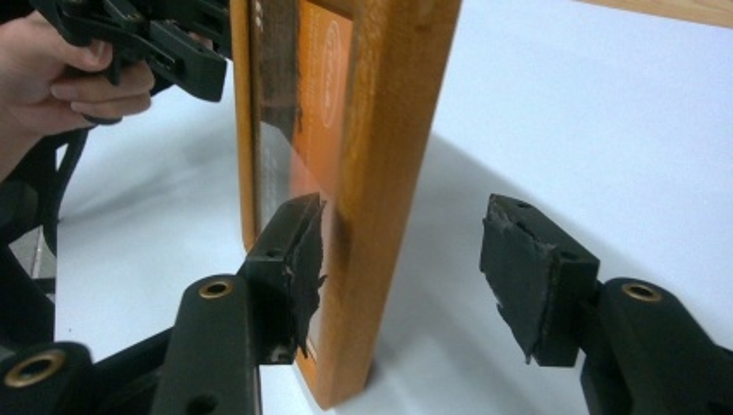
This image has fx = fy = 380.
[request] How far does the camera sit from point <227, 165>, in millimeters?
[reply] 331 mm.
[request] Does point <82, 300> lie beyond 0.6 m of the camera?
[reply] No.
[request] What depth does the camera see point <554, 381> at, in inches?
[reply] 6.2 in.
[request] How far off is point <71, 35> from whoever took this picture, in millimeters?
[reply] 182 mm.
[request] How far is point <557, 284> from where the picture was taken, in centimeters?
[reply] 7.2 cm.
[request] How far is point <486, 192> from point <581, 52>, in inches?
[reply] 6.3 in.
